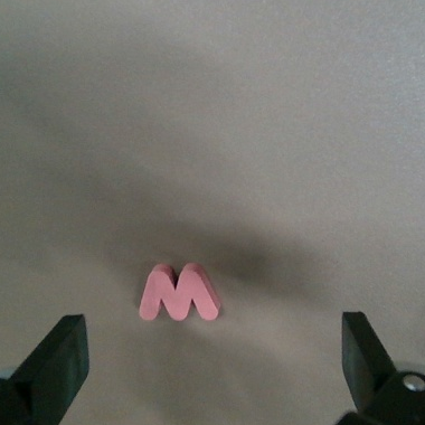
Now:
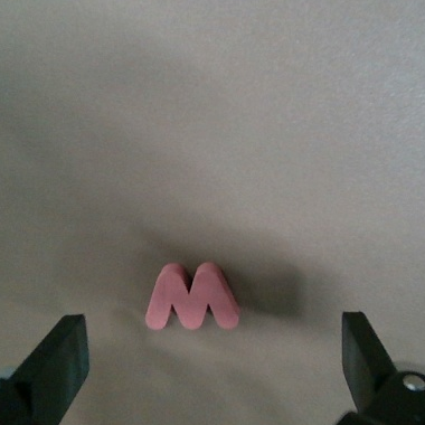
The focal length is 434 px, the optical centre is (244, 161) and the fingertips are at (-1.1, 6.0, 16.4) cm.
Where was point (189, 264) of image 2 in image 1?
[176, 263]
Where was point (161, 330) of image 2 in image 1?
[152, 320]
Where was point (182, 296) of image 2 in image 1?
[170, 292]
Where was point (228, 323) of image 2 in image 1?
[209, 315]
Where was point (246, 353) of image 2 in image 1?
[227, 340]
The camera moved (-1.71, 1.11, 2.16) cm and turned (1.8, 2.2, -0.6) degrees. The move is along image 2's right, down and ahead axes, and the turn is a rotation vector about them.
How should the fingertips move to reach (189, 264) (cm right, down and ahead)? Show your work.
Match in image 1: (176, 263)
Lens distortion: small
Corrected for the turn = (176, 263) rotated by (-1.8, -2.2, 0.6) degrees = (157, 277)
Shift in x = 157 − 189 = -32 px
Pixels from centre = 157 − 244 = -87 px
Depth = (focal length × move right − pixels from centre × move ahead) ÷ shift = (434 × (-1.71) − (-87) × 2.16) ÷ (-32) = (-742.14 − (-187.92)) ÷ (-32) = -554.22 ÷ (-32) = 17.3 cm
Right of the camera = (x − centre x) × depth ÷ focal length = (189 − 244) × 17.3 ÷ 434 = -2.2 cm
Down from the camera = (y − centre y) × depth ÷ focal length = (264 − 161) × 17.3 ÷ 434 = 4.1 cm
Offset = (right, down, depth) − fingertips = (-2.2, 4.1, 17.3) − (-1.1, 6.0, 16.4) = (-1.1, -1.9, 0.9) cm
Would the fingertips close on that exact spot? maybe
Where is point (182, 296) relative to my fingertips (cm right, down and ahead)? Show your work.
Match in image 1: (170, 292)
Lens distortion: small
Corrected for the turn = (170, 292) rotated by (-1.8, -2.2, 0.6) degrees = (150, 307)
Shift in x = 150 − 182 = -32 px
Pixels from centre = 150 − 244 = -94 px
Depth = (focal length × move right − pixels from centre × move ahead) ÷ shift = (434 × (-1.71) − (-94) × 2.16) ÷ (-32) = (-742.14 − (-203.04)) ÷ (-32) = -539.1 ÷ (-32) = 16.8 cm
Right of the camera = (x − centre x) × depth ÷ focal length = (182 − 244) × 16.8 ÷ 434 = -2.4 cm
Down from the camera = (y − centre y) × depth ÷ focal length = (296 − 161) × 16.8 ÷ 434 = 5.2 cm
Offset = (right, down, depth) − fingertips = (-2.4, 5.2, 16.8) − (-1.1, 6.0, 16.4) = (-1.3, -0.8, 0.4) cm
Would the fingertips close on that exact spot? maybe
